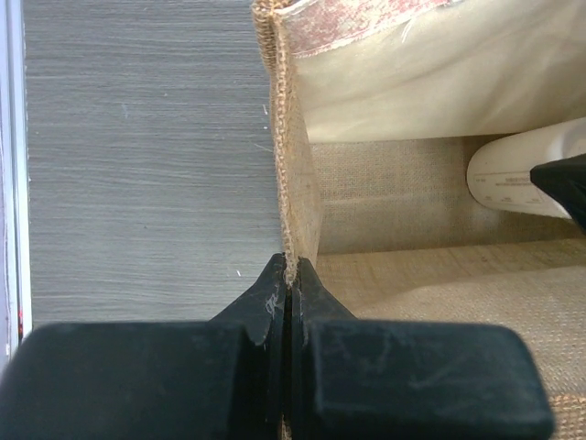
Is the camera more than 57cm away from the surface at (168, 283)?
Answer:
No.
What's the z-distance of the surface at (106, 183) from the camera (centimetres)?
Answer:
The depth is 35.8cm.
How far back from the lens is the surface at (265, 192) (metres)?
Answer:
That's 0.356m.
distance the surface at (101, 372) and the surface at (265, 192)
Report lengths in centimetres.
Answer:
approx 32.7cm
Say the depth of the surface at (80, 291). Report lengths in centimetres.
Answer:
The camera is 36.6cm from the surface at (80, 291).
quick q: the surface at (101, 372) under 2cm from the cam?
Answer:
No.
